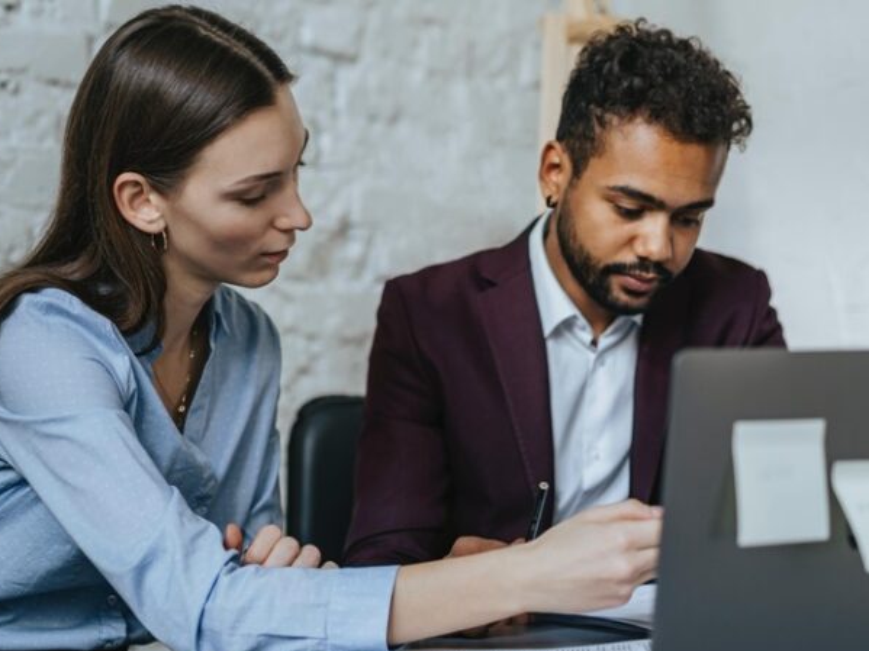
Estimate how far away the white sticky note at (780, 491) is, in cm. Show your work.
Endpoints: (779, 419), (779, 545)
True span ≈ 8.8 cm
Span in the image = 545 - 419 = 126 px
Focal length ≈ 1510 px
Distance = focal length * true span / span in the image = 1510 * 8.8 / 126 = 105.5 cm
